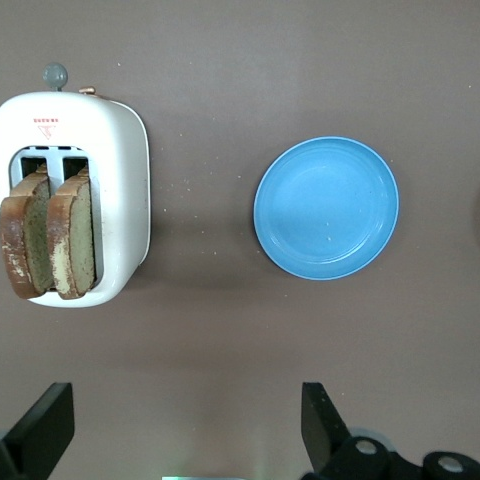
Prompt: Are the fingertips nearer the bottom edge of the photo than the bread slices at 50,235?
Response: Yes.

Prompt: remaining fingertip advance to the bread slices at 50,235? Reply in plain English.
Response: About 162 millimetres.

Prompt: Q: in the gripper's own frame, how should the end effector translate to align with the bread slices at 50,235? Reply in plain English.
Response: 125 millimetres left and 55 millimetres up to line up with the bread slices at 50,235.

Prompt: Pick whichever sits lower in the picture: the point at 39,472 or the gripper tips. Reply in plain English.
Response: In the picture, the point at 39,472 appears lower than the gripper tips.

